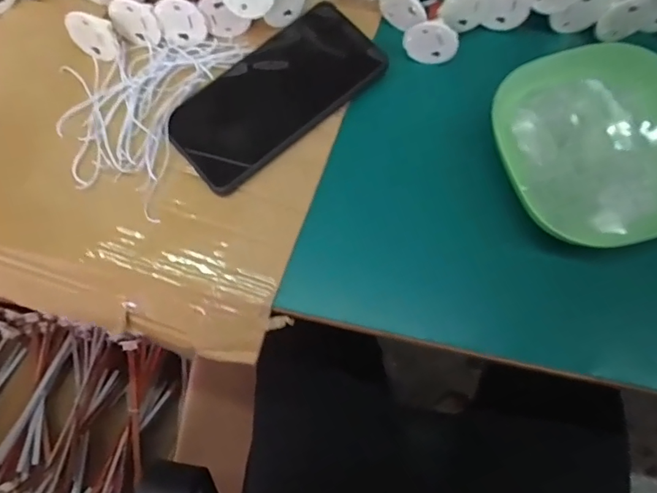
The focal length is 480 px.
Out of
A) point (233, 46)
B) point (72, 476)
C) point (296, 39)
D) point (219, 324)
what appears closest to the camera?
point (219, 324)

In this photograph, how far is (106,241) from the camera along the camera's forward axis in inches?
13.48

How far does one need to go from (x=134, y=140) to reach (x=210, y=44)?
3.81 inches

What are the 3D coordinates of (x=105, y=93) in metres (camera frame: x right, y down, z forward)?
(-0.168, -0.116, 0.369)

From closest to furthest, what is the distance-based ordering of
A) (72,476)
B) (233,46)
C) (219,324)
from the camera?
(219,324), (233,46), (72,476)

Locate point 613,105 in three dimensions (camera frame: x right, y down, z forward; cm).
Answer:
(20.6, -10.2, 34.6)

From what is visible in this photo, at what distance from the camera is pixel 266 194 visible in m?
0.346

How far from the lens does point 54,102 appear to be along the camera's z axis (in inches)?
15.69

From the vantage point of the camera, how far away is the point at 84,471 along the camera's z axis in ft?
2.964

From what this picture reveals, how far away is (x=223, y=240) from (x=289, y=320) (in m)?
0.073

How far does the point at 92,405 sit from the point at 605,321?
0.887 meters

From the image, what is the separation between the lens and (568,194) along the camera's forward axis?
1.117 feet

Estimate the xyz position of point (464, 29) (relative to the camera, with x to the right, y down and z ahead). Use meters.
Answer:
(0.108, -0.171, 0.381)

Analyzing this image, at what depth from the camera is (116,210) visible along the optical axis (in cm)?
34.3

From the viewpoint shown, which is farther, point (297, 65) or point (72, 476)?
point (72, 476)

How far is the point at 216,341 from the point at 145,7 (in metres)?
0.248

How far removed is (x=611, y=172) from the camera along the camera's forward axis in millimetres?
329

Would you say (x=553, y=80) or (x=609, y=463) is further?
(x=609, y=463)

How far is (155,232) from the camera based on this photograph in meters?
0.340

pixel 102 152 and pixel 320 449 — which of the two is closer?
pixel 102 152

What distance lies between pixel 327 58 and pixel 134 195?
277 mm

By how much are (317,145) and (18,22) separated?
0.885ft

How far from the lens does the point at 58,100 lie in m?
0.399
